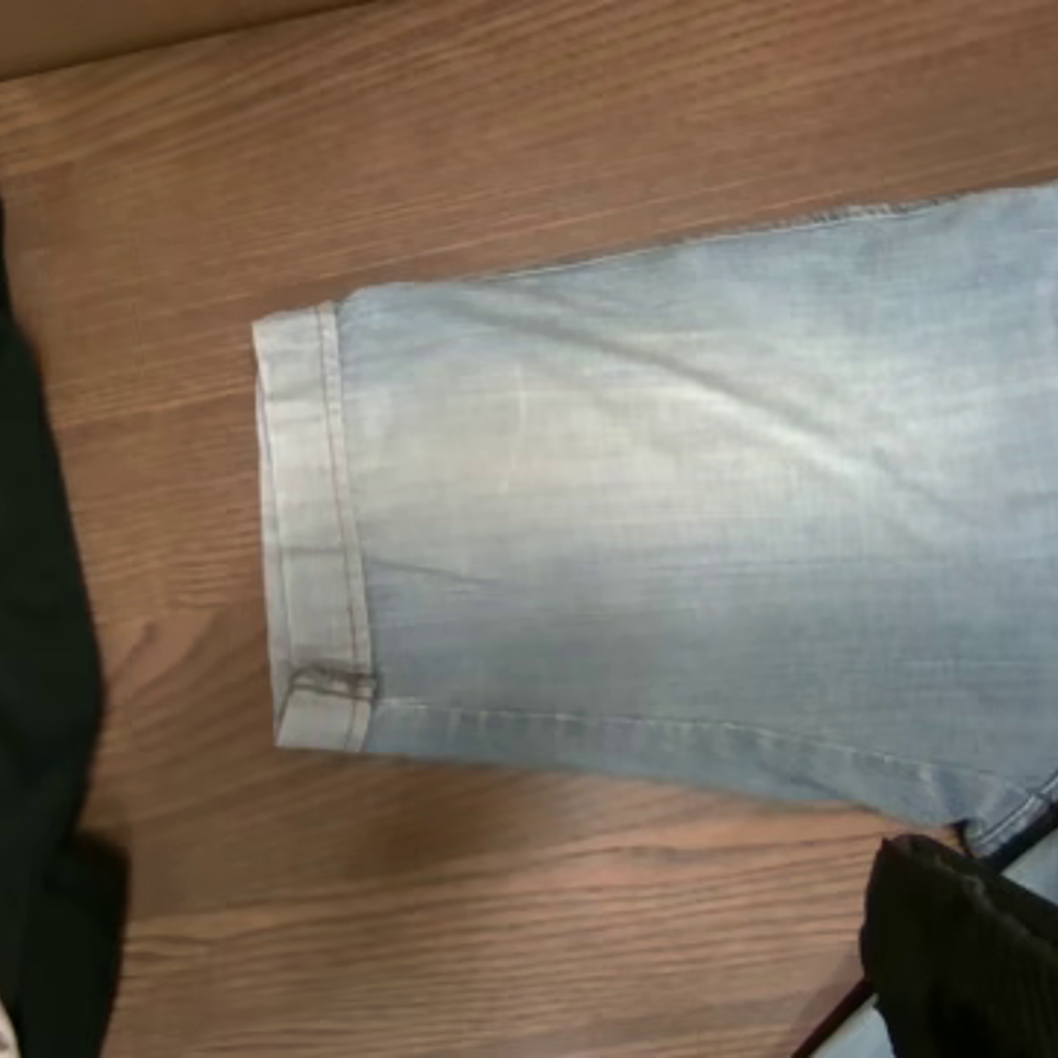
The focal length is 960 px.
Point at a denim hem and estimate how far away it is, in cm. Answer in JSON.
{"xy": [318, 650], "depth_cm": 40.7}
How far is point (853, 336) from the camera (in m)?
0.41
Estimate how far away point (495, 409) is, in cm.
41.2
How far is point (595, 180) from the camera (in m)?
0.42
